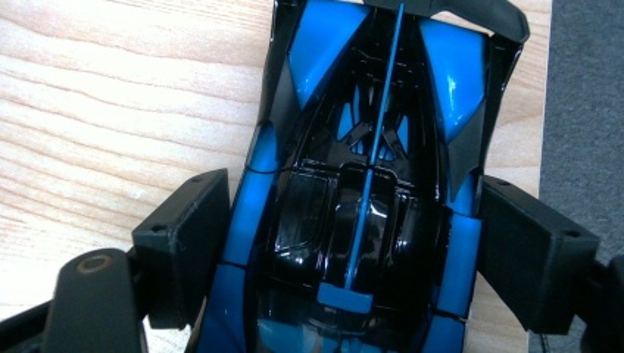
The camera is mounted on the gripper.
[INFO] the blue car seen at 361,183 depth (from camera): 0.075 meters.
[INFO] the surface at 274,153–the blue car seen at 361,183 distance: 0.022 meters.
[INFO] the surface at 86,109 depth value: 0.113 meters.
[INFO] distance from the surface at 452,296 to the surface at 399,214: 0.021 meters.
